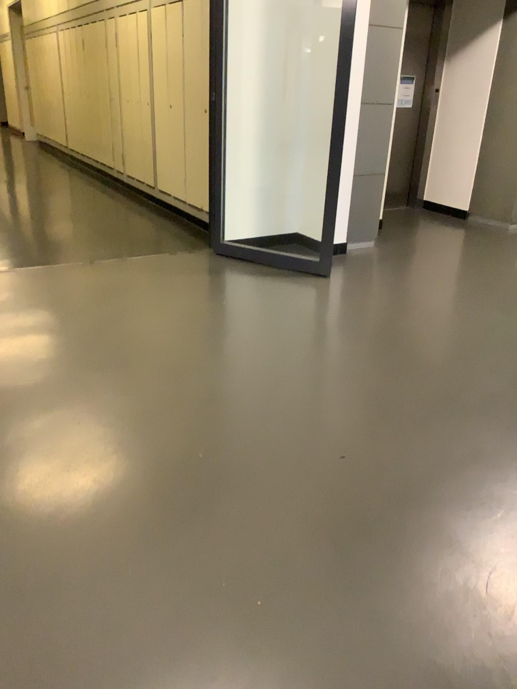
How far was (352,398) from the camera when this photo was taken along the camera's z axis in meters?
2.41

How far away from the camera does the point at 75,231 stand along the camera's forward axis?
4.76 metres

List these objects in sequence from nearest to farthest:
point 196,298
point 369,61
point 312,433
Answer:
1. point 312,433
2. point 196,298
3. point 369,61

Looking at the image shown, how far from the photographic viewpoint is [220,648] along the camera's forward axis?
1.32 meters

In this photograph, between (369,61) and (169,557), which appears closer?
(169,557)

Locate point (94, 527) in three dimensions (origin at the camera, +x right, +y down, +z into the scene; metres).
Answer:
(-0.47, 0.55, 1.66)

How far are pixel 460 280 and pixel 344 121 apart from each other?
1399mm

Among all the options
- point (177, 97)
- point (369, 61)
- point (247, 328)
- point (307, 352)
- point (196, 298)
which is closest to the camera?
point (307, 352)

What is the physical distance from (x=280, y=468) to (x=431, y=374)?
1.01 metres

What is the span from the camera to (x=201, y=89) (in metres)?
4.70

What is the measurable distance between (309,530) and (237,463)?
39 cm

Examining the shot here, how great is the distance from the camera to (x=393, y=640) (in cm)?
135

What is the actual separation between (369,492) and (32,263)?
3.04m

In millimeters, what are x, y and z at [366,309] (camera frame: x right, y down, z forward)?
(639, -161, 3377)

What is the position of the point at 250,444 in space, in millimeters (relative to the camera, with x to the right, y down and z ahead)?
(-25, 390, 2090)

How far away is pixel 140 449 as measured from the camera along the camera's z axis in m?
2.04

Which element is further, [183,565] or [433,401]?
[433,401]

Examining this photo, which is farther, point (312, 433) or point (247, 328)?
point (247, 328)

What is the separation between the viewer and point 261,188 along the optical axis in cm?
447

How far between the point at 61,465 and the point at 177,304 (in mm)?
1581

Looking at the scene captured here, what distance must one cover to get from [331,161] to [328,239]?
0.57 metres

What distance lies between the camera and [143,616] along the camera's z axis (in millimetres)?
1387

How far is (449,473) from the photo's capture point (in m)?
1.96
